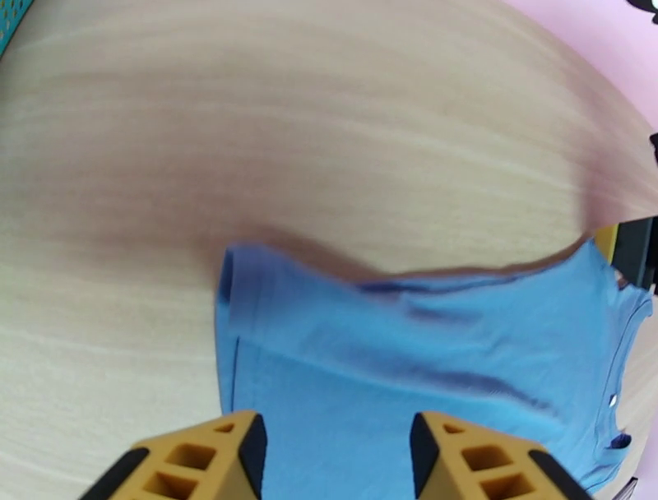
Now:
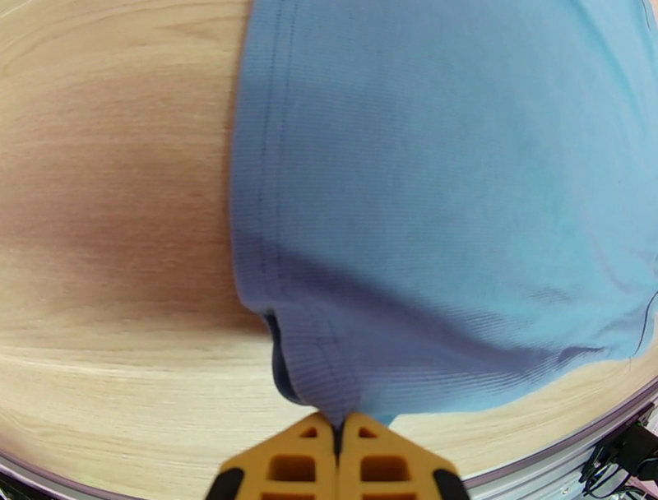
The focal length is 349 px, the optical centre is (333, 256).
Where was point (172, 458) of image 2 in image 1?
out of view
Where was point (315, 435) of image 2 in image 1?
on the gripper
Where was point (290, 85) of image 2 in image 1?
out of view
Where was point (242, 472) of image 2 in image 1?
on the gripper
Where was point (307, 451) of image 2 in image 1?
on the gripper
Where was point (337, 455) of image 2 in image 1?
on the gripper
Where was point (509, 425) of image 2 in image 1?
out of view
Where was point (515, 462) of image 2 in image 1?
out of view
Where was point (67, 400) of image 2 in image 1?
out of view
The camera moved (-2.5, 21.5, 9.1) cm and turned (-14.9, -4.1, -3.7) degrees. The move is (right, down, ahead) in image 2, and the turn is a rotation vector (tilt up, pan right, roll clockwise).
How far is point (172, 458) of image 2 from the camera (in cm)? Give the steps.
In image 1: out of view, so can't triangulate
Depth by eye ~ 13.7 cm
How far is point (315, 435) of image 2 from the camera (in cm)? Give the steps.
In image 1: it moves with the camera, so can't triangulate
Depth by eye ~ 7.8 cm
